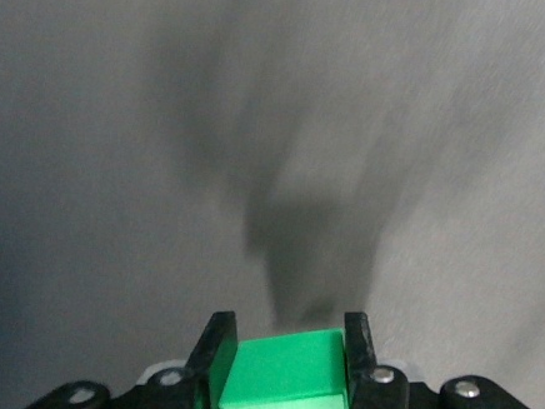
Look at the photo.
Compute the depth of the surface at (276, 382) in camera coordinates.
0.131 meters
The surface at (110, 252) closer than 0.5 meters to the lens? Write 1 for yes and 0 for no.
1
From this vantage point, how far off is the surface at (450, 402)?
0.106 meters
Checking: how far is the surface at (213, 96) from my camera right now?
0.184 meters
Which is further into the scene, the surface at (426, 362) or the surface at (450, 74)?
the surface at (426, 362)
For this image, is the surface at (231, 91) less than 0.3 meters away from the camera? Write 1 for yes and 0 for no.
1
